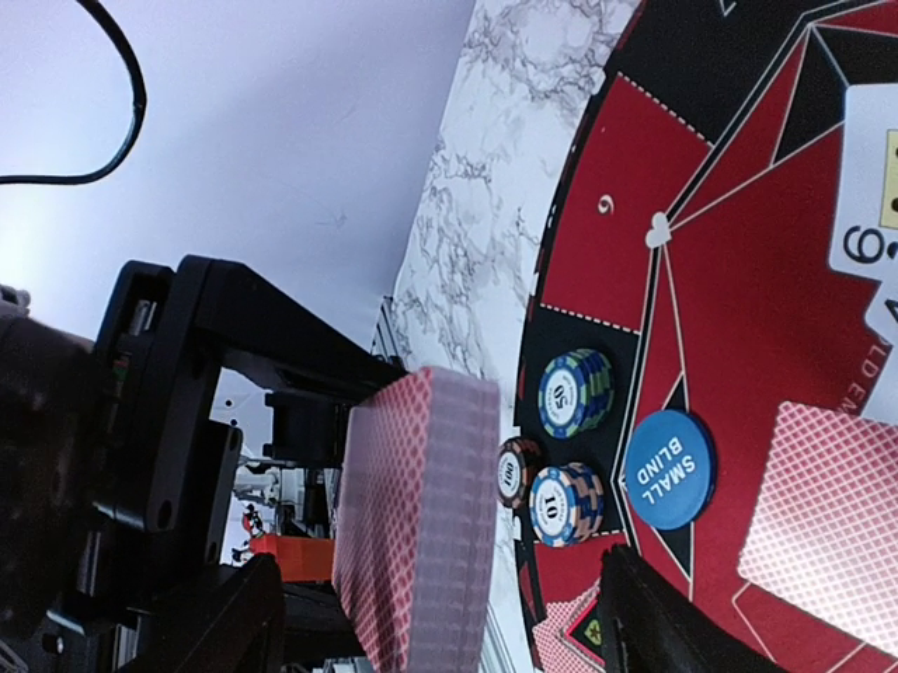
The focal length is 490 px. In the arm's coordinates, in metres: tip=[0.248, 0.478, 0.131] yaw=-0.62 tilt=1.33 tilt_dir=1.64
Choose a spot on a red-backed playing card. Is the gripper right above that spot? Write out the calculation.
Red-backed playing card: at (821, 546)
Where the gripper would land: (442, 578)
Offset right in the picture ≈ 0.027 m
Offset up in the picture ≈ -0.009 m (measured parallel to the ground, though from here the point appears above the landing spot)
Picture right, in the arm's axes = (cos(yaw), sin(yaw)) = (cos(-0.62), sin(-0.62)) = (0.814, -0.581)
Picture up, in the arm's axes = (-sin(yaw), cos(yaw)) = (0.581, 0.814)
Move = offset right × picture right + offset up × picture up = 0.027 × (0.814, -0.581) + (-0.009) × (0.581, 0.814) = (0.017, -0.023) m
Target = tip + move = (0.248, 0.478) + (0.017, -0.023) = (0.265, 0.455) m
Length of the move = √(0.017² + (-0.023)²) = 0.029 m
Lined up (within 0.02 m)? 0.029 ≥ 0.02, so no
